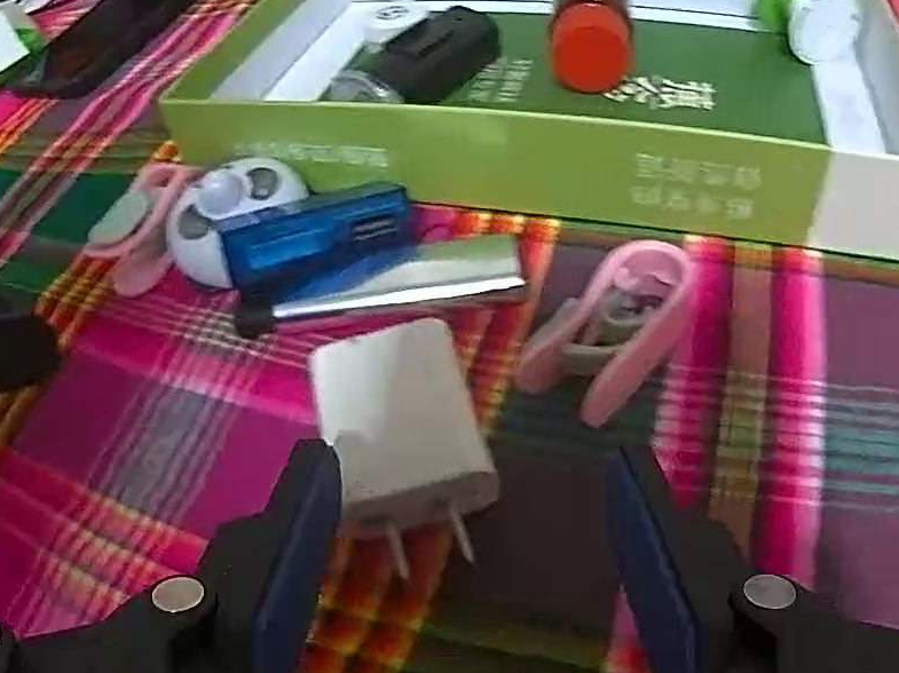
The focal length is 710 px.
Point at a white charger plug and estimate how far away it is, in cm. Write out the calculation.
Pixel: (403, 424)
Opposite edges: (371, 332), (425, 527)
Apparent size = √((425 − 371)² + (527 − 332)²) = 202 px
Physical size ≈ 4.3 cm
Distance = focal length × physical size / apparent size = 710 × 4.3 / 202 = 15.1 cm
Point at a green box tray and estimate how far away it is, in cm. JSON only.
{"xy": [506, 166], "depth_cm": 19.2}
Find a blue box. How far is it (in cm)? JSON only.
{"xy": [317, 240], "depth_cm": 18.0}
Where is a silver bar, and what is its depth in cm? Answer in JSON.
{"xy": [426, 286], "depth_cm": 17.8}
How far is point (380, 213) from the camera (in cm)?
18.5
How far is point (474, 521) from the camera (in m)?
0.142
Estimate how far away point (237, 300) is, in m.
0.181
